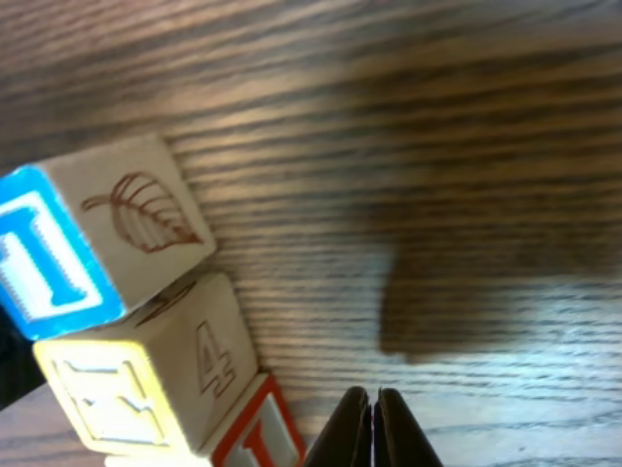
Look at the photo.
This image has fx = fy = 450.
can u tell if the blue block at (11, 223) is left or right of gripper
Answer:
My answer: left.
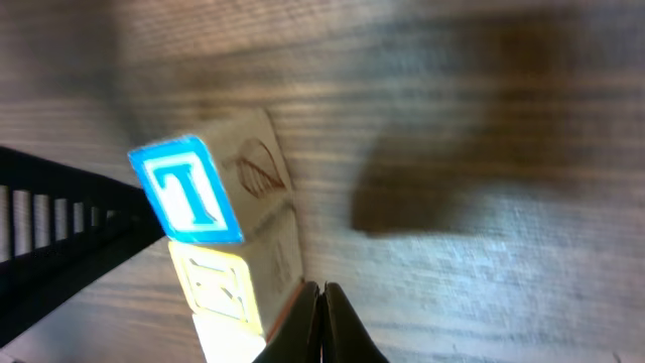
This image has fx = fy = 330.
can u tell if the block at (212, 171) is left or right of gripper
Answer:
My answer: left.
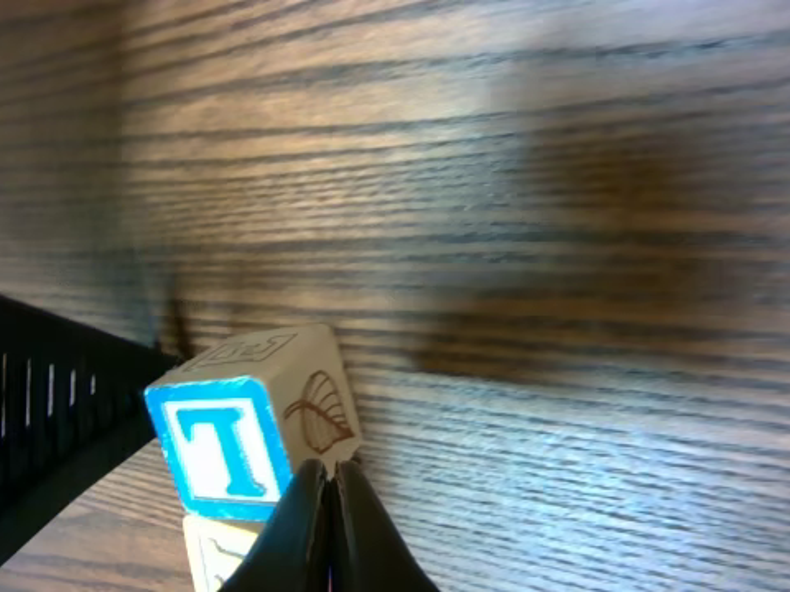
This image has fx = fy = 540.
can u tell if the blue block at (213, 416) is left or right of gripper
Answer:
My answer: left.
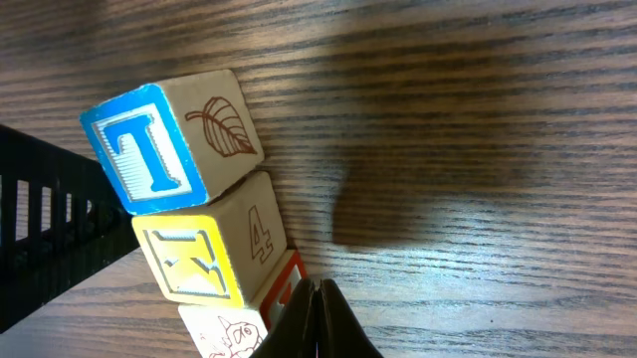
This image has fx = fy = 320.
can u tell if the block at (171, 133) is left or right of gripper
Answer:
My answer: left.
